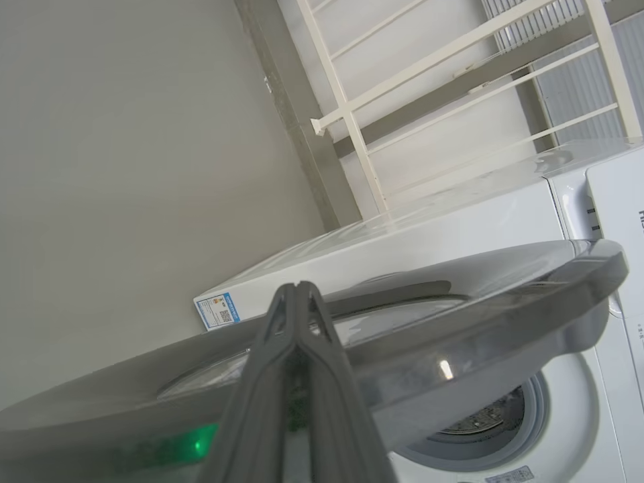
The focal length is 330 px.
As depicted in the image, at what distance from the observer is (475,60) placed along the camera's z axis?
92.2cm

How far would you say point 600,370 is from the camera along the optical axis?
401mm

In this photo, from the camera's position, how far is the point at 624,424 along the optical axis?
16.17 inches

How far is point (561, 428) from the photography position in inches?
17.52

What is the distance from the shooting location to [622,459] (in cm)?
42.6

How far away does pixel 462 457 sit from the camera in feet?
1.838
